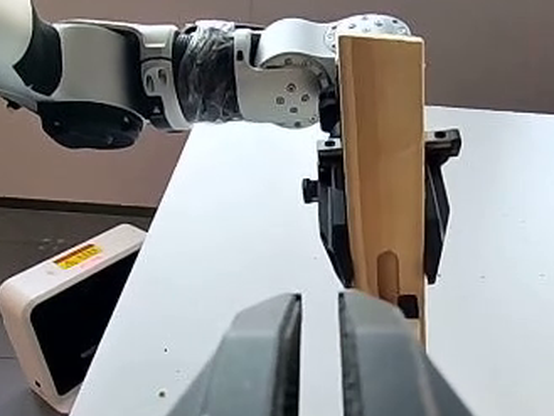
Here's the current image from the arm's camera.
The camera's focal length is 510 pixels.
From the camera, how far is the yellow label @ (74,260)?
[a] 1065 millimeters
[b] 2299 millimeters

a

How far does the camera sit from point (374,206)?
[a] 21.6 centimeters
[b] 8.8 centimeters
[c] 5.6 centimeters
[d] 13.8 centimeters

a

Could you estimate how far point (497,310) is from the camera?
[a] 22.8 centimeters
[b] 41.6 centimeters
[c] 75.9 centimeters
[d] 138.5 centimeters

b

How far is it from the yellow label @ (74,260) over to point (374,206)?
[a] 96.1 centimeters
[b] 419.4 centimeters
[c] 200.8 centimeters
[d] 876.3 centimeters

a

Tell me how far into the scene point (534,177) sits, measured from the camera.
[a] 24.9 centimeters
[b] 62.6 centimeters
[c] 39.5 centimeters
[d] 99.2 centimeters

b

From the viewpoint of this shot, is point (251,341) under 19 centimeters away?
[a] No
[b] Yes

b

